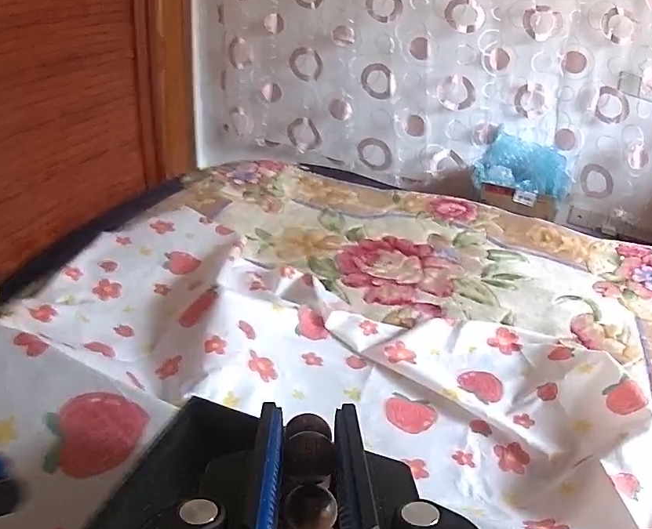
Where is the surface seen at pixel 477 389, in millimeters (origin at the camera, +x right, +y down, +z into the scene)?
(240, 193, 718)

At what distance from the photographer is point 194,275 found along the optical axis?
35.91 inches

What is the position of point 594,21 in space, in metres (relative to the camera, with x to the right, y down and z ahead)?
(1.014, -0.936, 1.457)

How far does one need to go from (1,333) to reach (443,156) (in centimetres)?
183.7

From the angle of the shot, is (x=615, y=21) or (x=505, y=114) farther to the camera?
(x=505, y=114)

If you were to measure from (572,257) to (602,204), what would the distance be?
0.838 meters

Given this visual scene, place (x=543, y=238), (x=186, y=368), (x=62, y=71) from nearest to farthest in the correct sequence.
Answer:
(x=186, y=368)
(x=62, y=71)
(x=543, y=238)

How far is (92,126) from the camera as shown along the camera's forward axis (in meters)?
1.045

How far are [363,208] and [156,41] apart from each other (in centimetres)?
72.9

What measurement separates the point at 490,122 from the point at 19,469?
1934 millimetres

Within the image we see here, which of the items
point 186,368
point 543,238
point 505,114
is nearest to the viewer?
point 186,368

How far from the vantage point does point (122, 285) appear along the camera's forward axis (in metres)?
0.834

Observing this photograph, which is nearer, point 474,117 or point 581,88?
point 581,88

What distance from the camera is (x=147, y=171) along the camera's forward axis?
50.60 inches

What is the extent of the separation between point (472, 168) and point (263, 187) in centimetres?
102.1

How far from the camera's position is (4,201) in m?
0.843

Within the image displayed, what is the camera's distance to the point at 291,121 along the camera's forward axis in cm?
212.0

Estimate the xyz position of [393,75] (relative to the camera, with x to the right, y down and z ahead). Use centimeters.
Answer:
(27.7, -77.4, 186.0)

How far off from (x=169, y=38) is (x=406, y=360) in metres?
1.838

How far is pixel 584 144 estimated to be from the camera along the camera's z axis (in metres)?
1.696

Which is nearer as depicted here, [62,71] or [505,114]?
[62,71]

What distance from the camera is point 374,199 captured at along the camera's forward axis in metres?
1.316

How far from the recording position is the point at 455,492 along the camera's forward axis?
0.546 m
